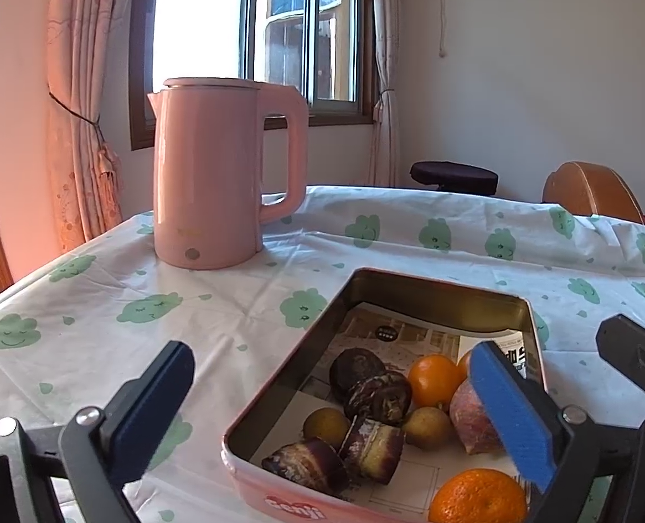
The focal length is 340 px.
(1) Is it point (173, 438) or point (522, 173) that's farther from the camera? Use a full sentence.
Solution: Of point (173, 438) and point (522, 173), the camera is farther from point (522, 173).
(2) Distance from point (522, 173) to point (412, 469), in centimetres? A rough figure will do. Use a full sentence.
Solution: distance from point (412, 469) to point (522, 173) is roughly 257 cm
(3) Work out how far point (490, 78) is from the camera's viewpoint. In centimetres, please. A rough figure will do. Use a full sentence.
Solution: The camera sees point (490, 78) at a depth of 200 cm.
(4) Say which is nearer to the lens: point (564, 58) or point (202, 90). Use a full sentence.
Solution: Of point (564, 58) and point (202, 90), nearest the camera position is point (202, 90).
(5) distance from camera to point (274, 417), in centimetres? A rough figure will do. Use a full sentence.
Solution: From the look of it, point (274, 417) is 18 cm from the camera.
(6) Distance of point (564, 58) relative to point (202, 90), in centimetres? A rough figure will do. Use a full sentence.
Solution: distance from point (202, 90) to point (564, 58) is roughly 262 cm
